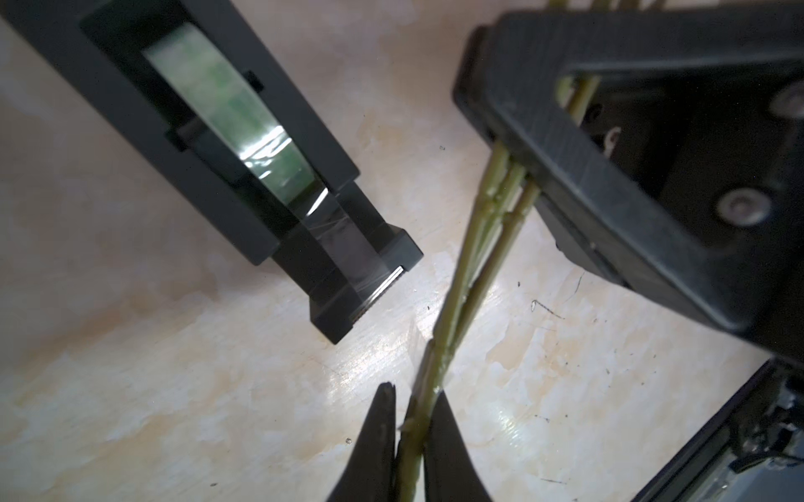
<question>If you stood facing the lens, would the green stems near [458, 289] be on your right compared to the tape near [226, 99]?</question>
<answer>No</answer>
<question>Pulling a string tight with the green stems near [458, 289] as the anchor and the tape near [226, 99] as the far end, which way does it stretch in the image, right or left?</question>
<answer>Left</answer>
